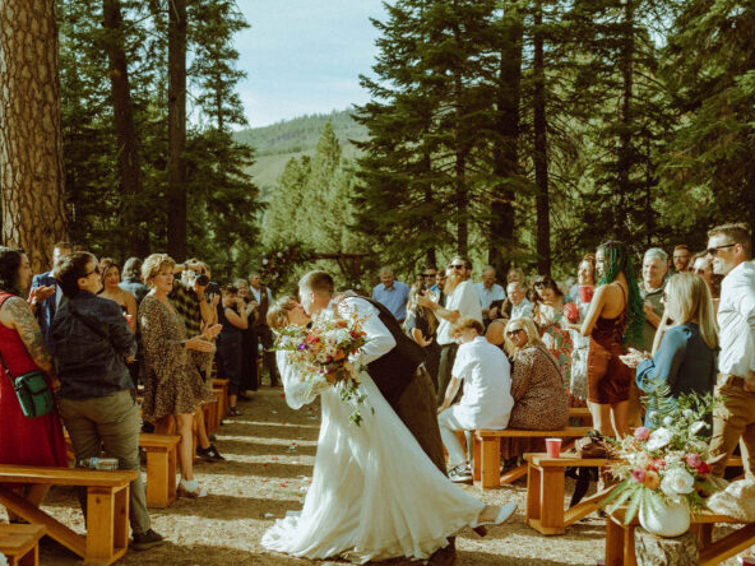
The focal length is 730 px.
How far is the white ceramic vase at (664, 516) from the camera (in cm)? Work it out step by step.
Endpoints: (637, 516), (690, 516)
True size ≈ 29.8 cm
Size in pixels = 690 - 637 = 53 px
Depth = focal length · true size / size in pixels = 730 · 29.8 / 53 = 410.5 cm
